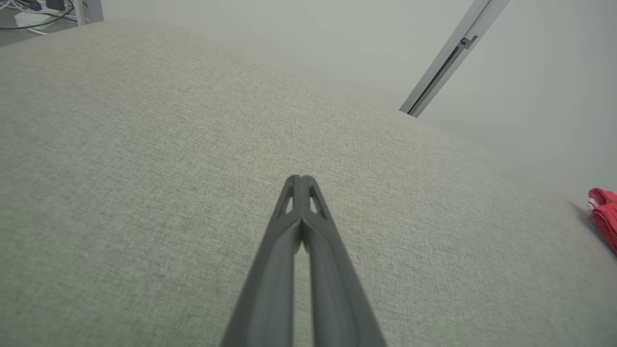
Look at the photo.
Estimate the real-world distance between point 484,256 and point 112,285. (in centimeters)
28.2cm.
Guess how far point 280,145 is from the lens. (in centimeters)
22.3cm.
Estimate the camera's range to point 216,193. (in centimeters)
16.7cm.
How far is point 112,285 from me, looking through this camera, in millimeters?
115mm.
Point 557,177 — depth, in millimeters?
748mm.
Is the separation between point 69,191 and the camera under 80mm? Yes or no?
No.
